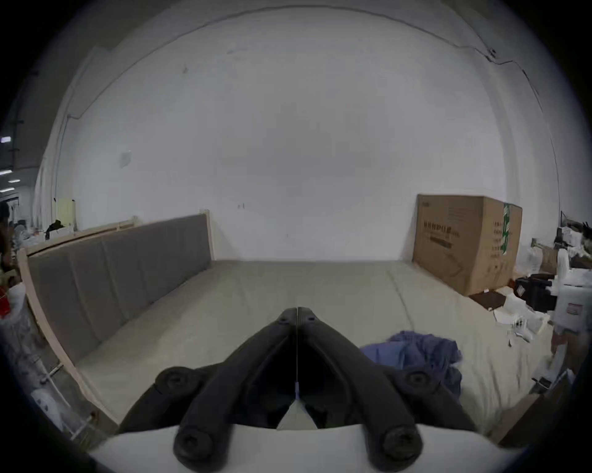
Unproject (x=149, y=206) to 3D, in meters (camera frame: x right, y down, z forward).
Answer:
(-1.309, -0.273, 1.193)

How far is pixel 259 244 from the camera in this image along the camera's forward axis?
119.9 centimetres

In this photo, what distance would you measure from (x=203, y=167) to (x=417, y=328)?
1.521 m

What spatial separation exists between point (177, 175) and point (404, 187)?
67.56 inches

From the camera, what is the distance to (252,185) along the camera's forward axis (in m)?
1.121

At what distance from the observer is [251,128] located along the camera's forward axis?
103.9 centimetres

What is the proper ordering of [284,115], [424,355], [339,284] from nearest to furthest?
[424,355] < [339,284] < [284,115]

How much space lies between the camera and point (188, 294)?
0.708 m

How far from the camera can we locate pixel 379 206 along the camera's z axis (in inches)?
43.36

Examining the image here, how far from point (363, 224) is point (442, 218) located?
53.1cm

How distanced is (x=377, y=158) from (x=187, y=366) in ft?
4.632

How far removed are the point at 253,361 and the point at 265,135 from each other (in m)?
1.250

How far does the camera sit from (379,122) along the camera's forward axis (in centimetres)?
97.3

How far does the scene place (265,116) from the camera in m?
1.018

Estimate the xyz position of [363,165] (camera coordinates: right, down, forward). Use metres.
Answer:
(0.449, -0.479, 1.052)

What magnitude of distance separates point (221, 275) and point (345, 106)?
1.371 m

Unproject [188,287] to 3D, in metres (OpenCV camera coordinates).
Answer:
(-0.558, 0.260, 0.777)

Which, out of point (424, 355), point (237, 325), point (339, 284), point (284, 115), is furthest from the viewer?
point (284, 115)

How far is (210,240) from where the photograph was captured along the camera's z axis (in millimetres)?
1187

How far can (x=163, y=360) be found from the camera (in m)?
0.318

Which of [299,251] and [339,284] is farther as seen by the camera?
[299,251]
